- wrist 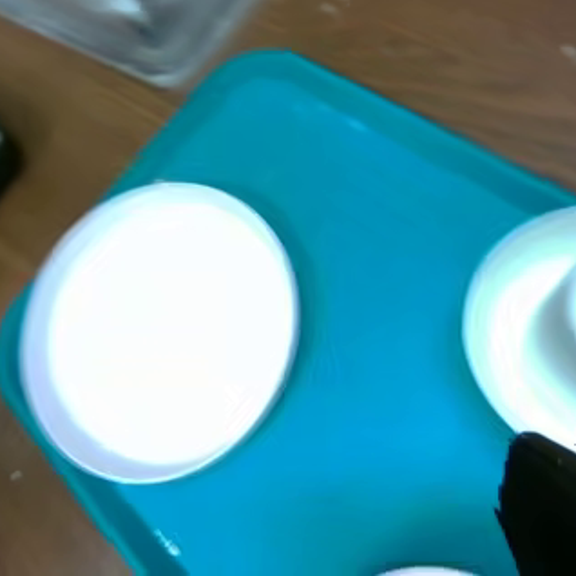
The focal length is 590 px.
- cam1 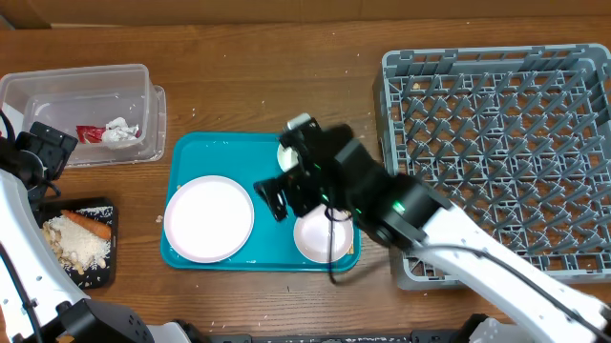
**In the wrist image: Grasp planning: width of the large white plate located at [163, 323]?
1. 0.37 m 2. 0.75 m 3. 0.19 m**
3.

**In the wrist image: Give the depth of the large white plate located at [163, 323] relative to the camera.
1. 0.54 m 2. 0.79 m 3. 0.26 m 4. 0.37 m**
4.

